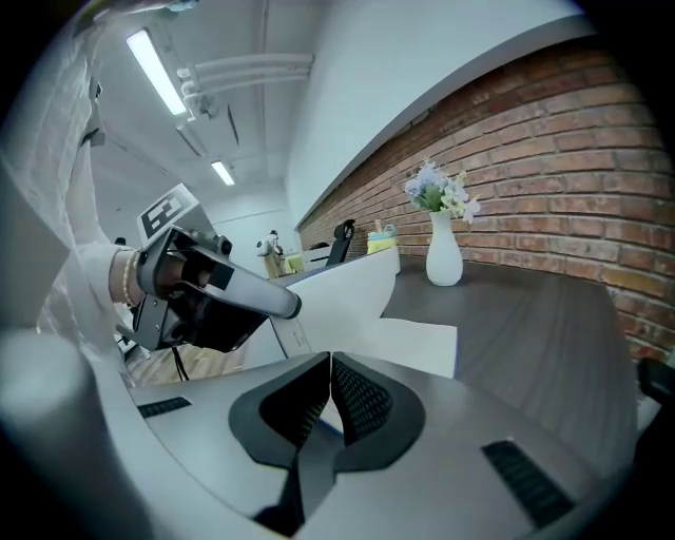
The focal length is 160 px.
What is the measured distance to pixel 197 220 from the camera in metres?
0.120

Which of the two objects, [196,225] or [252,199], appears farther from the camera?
[252,199]

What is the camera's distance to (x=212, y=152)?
7.229 feet

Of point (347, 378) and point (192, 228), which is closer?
point (347, 378)

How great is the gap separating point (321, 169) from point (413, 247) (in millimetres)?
1276

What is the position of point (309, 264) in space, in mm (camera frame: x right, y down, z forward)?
(-286, -109, 1736)

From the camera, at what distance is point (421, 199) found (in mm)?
355

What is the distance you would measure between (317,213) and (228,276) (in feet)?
8.249

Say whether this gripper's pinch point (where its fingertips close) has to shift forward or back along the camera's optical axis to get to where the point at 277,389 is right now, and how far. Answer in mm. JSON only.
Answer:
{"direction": "back", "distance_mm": 47}

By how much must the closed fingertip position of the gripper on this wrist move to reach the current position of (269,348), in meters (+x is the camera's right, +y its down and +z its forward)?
(-0.119, 0.089, 0.169)

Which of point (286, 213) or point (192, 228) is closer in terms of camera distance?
point (192, 228)

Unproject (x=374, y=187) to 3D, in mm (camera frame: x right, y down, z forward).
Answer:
(275, -605, 1009)

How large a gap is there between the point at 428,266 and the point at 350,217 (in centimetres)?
117.2

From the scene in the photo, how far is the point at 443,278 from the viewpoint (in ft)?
1.267

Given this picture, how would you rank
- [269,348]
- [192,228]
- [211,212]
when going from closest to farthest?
[192,228] → [269,348] → [211,212]

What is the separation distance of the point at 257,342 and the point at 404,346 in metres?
0.287

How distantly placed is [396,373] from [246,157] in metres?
4.352

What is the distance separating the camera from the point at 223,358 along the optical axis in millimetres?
1331

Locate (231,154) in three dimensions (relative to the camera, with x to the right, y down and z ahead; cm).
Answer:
(-218.8, -252.3, 252.6)

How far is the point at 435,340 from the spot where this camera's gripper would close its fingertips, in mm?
193

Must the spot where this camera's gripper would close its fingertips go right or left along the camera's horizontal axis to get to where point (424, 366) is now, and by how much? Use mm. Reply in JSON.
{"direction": "right", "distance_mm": 120}

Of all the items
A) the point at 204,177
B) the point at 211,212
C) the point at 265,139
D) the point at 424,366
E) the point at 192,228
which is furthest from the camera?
the point at 211,212

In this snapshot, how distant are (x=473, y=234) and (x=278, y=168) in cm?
464.7

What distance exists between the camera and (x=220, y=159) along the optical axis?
234.3cm

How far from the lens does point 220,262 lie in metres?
0.108

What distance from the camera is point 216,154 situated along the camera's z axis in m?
2.317

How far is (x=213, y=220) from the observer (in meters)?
3.946
